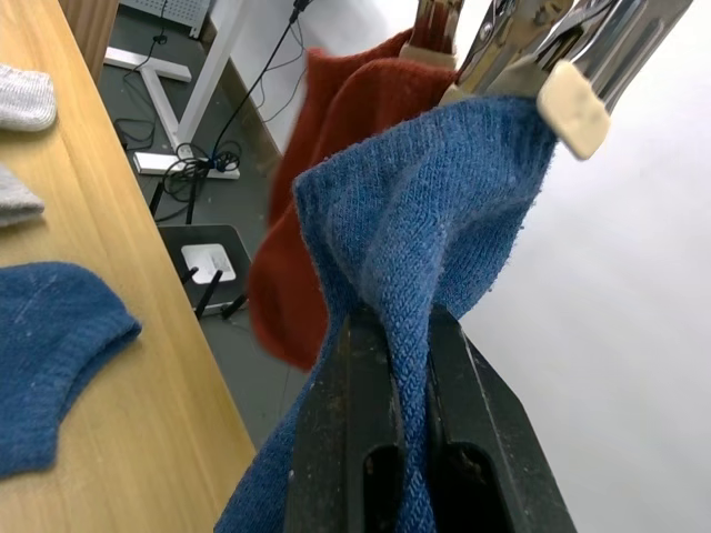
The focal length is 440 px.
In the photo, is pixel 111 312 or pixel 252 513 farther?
pixel 111 312

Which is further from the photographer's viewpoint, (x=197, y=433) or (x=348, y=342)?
(x=197, y=433)

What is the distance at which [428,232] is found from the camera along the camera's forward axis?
8.4 cm

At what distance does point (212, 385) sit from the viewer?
0.760 ft

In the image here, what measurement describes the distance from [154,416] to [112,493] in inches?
1.41

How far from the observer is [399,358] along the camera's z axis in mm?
69

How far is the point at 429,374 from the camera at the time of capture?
0.224ft

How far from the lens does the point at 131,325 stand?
218mm

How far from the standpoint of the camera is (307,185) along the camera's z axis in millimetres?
111

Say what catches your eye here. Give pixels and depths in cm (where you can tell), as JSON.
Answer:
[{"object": "blue sock", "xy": [423, 234], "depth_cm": 8.3}, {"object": "metal clip", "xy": [554, 67]}]

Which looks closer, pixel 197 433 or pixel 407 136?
pixel 407 136

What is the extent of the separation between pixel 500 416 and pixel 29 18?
0.426 metres

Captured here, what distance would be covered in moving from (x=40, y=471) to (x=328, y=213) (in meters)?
0.166

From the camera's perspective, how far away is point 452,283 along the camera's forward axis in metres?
0.103

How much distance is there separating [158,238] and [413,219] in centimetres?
22.5

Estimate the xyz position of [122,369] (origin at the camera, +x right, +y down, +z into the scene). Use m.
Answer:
(-0.114, 0.051, 0.211)

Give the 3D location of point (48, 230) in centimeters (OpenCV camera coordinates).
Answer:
(-16.4, -1.9, 22.9)

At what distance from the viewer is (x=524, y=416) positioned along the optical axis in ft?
0.210
